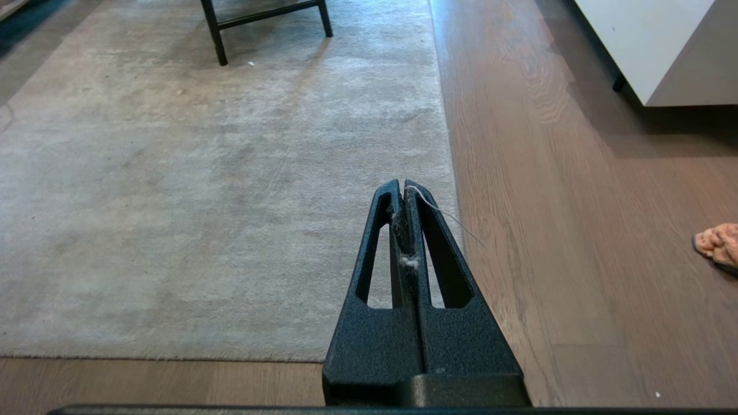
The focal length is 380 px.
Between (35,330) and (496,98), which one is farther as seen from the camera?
(496,98)

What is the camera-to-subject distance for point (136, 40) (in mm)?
1421

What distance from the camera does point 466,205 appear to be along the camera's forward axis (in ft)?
2.957

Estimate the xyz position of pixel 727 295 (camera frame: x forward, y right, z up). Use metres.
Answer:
(0.745, 0.729, -0.163)

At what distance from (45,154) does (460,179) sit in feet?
3.885

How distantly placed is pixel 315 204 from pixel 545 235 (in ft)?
1.789

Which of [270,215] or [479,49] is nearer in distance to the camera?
[270,215]

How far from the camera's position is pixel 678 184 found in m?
0.915

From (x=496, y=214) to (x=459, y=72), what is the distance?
0.583 m

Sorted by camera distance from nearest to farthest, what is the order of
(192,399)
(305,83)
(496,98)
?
(192,399) < (496,98) < (305,83)

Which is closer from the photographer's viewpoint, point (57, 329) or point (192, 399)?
point (192, 399)

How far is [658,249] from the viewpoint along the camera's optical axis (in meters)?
0.811

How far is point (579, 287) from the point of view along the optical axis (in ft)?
2.514

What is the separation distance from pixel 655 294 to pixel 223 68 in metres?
1.393

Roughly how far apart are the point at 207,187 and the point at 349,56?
69.2 cm

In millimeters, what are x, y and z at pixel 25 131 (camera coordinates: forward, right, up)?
(1126, -1060, 262)

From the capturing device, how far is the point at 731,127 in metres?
1.031

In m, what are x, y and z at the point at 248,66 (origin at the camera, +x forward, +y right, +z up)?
(1.284, -0.422, 0.522)

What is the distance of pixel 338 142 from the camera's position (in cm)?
104.3

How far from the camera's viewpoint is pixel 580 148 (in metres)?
1.002

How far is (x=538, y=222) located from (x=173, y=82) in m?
1.225

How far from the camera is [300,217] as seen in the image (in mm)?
896

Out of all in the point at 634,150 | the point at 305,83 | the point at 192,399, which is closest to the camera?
the point at 192,399
